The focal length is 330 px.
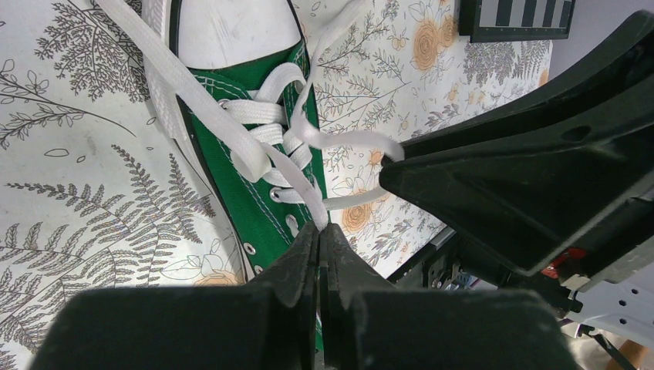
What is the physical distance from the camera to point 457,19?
0.342 metres

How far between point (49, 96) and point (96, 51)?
0.029 metres

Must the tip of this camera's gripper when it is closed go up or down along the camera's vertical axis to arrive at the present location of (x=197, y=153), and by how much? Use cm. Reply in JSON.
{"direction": "up", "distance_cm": 3.6}

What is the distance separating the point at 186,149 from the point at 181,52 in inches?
1.92

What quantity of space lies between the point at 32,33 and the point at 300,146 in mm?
122

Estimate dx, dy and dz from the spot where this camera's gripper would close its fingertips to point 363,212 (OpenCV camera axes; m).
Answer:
(0.036, 0.004, 0.171)

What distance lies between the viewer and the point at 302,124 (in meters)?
0.171

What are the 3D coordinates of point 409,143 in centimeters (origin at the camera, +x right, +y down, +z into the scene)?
(4.1, -2.3, 16.9)

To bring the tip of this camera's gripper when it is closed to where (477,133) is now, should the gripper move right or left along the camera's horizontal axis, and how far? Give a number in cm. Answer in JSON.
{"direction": "right", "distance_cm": 7.2}

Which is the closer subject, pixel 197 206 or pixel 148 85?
pixel 148 85

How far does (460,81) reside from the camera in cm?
38.0

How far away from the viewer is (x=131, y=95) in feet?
0.546

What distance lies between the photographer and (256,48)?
6.26 inches

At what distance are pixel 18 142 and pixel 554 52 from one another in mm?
706

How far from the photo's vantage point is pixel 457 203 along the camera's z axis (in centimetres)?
15.1

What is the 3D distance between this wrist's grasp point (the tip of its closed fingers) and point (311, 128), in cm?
5.6

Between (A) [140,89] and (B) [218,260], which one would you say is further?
(B) [218,260]

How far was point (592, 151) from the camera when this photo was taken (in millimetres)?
115

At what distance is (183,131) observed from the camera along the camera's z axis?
0.524 ft

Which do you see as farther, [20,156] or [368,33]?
[368,33]

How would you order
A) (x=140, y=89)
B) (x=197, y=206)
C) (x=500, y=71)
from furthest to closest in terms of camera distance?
(x=500, y=71) > (x=197, y=206) > (x=140, y=89)

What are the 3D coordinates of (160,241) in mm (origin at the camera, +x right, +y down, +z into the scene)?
(-99, 32, 195)

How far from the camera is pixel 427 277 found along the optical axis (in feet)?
1.413

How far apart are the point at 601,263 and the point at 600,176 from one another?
41 millimetres

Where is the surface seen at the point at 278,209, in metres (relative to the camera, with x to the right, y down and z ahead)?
(-0.027, 0.011, 0.179)

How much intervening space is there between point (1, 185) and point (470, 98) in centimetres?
42.5

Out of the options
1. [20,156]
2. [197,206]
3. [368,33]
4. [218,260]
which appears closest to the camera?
[20,156]
